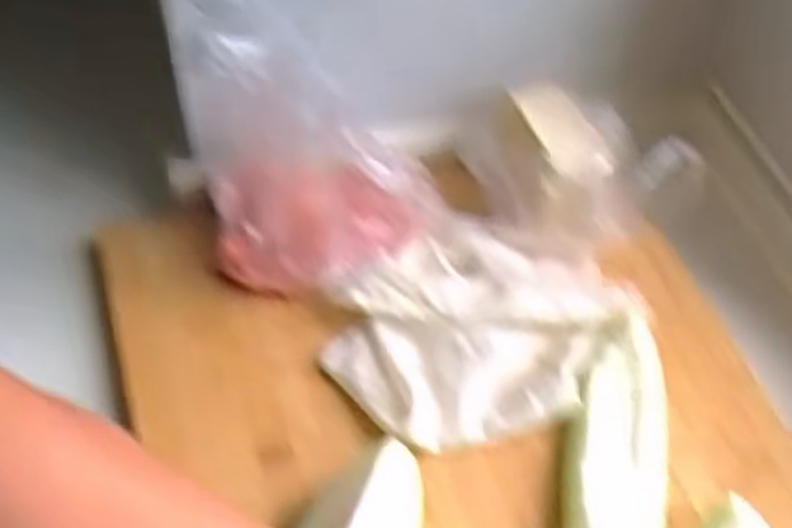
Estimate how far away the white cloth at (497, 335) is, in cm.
66.9
